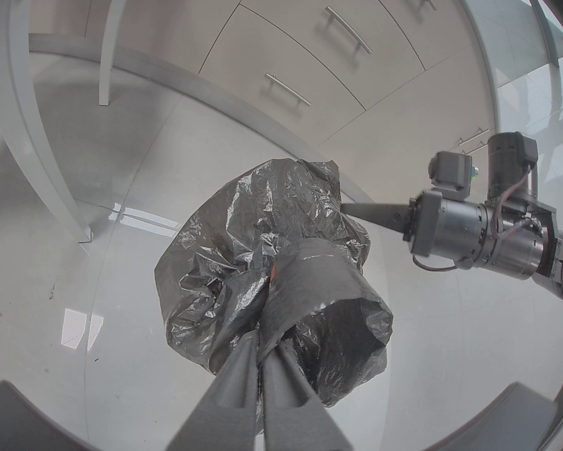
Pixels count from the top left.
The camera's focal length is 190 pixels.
the surface at (255, 143) rearward offset from the surface at (141, 271): 0.358 meters
farther of the surface at (391, 282) and the surface at (105, 162): the surface at (391, 282)
the surface at (123, 104) compared to the surface at (125, 247), nearer: the surface at (125, 247)
